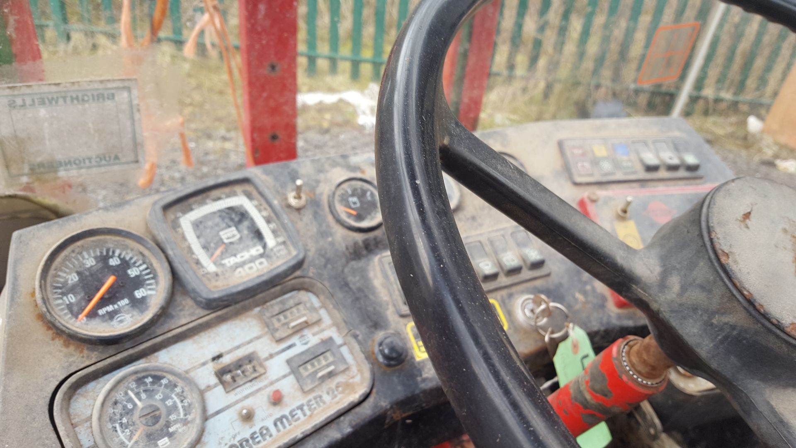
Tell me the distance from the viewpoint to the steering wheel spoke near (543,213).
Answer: About 14.3 inches from the camera.
